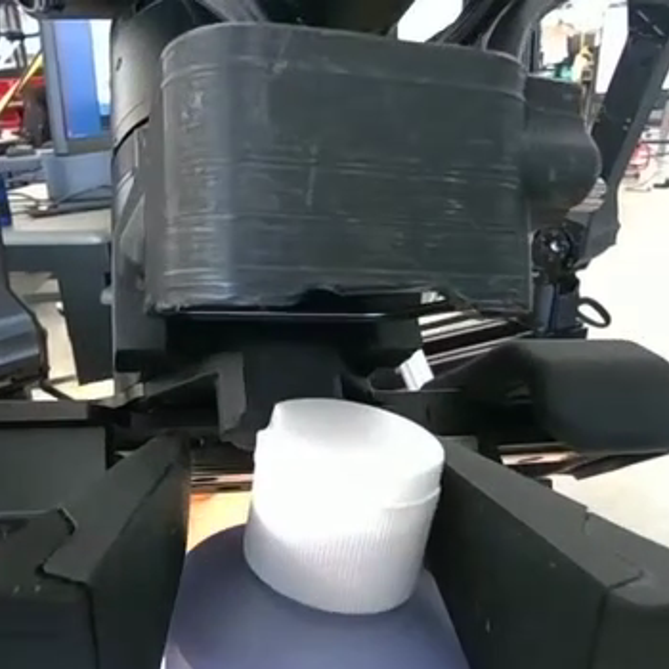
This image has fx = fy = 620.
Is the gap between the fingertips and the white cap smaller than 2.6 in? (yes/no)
Yes.
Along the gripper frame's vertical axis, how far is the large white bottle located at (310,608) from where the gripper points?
0.3 in down.
